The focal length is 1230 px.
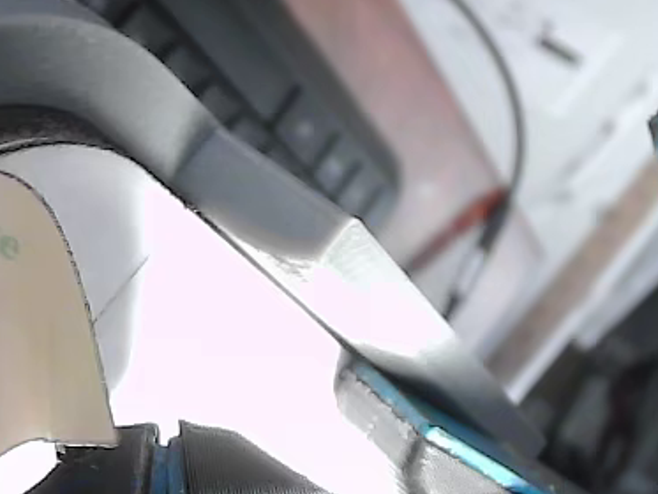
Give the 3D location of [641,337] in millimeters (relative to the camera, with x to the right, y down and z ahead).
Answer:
(545, 159, 2053)

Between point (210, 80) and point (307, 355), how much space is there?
1.493 feet

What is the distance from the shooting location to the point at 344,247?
124 mm

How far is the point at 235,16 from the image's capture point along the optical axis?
589 millimetres

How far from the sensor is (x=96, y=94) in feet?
0.391

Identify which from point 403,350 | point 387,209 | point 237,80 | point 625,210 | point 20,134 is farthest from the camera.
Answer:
point 625,210

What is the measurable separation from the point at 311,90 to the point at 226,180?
540 millimetres

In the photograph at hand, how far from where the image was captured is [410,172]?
2.584 feet

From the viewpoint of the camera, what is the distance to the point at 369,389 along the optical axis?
0.520 ft

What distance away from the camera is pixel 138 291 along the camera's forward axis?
0.425ft

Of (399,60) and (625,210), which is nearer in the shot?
(399,60)

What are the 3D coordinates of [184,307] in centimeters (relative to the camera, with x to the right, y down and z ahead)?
(-1.6, 0.7, 13.7)

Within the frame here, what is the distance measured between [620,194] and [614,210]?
0.026 metres

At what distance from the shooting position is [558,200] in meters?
1.537

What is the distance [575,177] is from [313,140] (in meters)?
0.932

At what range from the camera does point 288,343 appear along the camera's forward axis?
155mm

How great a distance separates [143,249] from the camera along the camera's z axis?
0.414 feet

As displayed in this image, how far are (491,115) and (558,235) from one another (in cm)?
17.3

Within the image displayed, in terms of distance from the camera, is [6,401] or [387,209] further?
[387,209]

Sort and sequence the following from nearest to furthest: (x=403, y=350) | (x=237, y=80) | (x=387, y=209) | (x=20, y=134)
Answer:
(x=20, y=134) → (x=403, y=350) → (x=237, y=80) → (x=387, y=209)

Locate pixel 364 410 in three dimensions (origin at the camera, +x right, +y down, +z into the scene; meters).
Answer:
(0.005, 0.021, 0.156)

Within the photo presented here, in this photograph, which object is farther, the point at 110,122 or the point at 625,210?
the point at 625,210

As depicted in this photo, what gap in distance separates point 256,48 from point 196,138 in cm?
49.0
